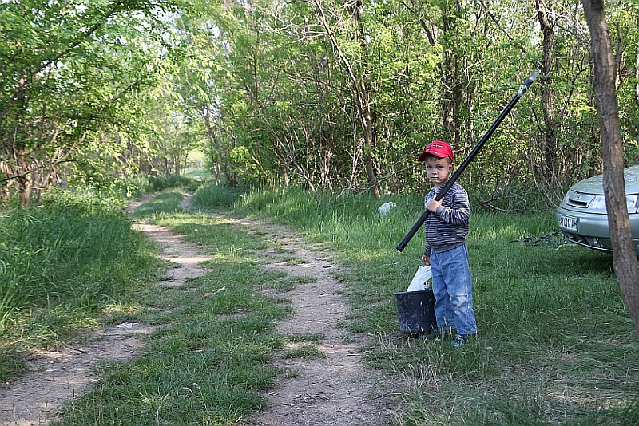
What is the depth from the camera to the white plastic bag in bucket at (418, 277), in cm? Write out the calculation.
Opposite edges: (429, 265), (416, 291)
Physical size parallel to the image plane ≈ 22.2 cm
Size in pixels = sqrt((429 - 416)^2 + (291 - 265)^2) = 29 px
Focal length ≈ 590 px
Distance = focal length * physical size / size in pixels = 590 * 22.2 / 29 = 451.7 cm
